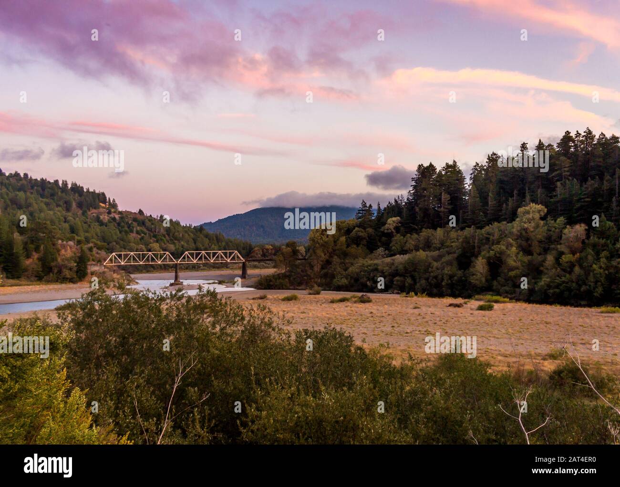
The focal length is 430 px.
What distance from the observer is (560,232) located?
47094mm

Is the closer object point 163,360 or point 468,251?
point 163,360

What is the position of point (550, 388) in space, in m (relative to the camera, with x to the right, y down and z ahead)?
(7.22, 4.35, 12.80)

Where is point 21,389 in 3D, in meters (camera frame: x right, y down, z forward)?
(-3.19, 1.62, 4.71)

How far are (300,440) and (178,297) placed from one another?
21.7 ft

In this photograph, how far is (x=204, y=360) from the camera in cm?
902

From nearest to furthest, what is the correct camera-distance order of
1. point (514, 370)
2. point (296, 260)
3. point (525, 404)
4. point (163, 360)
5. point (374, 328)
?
point (525, 404), point (163, 360), point (514, 370), point (374, 328), point (296, 260)

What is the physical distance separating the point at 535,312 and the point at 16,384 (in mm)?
36539

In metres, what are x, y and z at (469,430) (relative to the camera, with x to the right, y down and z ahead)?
(2.66, 3.13, 7.13)

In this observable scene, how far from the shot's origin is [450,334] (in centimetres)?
2608

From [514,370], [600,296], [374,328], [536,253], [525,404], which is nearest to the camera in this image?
[525,404]

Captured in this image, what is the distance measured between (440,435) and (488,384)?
12.4 ft

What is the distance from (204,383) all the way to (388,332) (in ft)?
63.0

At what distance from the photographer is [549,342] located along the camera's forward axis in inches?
887

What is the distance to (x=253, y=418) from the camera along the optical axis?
6.84m

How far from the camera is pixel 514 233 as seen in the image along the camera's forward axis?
163 feet

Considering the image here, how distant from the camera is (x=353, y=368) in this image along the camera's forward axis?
32.0ft

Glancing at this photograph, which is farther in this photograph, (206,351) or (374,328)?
(374,328)

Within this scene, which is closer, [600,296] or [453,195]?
[600,296]

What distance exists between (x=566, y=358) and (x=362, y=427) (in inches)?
574

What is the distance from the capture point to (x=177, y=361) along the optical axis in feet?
30.1

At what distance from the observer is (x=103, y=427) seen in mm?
6000

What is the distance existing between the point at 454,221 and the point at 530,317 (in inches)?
1540
